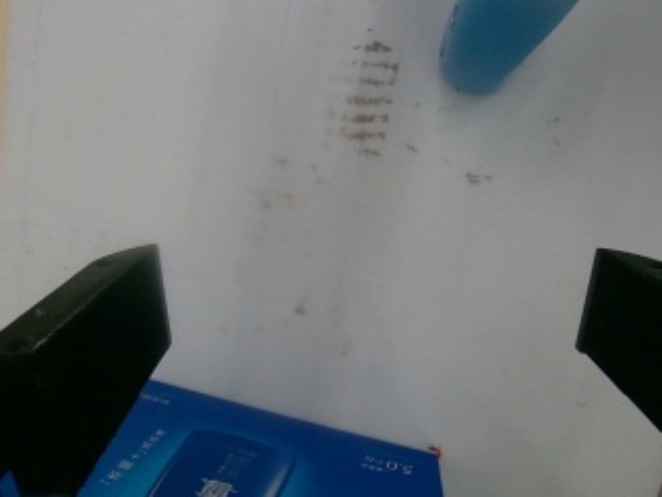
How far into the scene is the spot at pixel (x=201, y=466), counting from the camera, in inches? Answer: I'd estimate 9.9 inches.
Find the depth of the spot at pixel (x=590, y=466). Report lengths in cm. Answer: The depth is 29.9 centimetres.
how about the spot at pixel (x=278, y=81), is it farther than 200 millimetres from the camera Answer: yes
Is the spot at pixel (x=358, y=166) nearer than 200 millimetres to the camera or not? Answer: no
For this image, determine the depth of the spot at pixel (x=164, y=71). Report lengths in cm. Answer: 30.6 centimetres.
